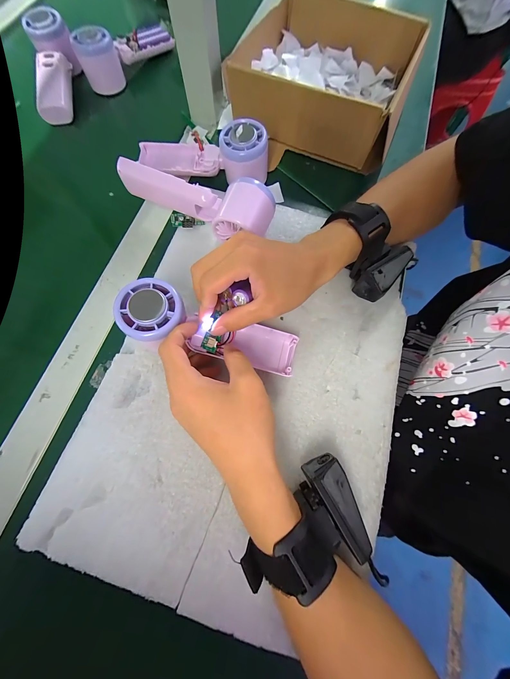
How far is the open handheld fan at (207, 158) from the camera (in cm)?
30.8
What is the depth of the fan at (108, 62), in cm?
37.9
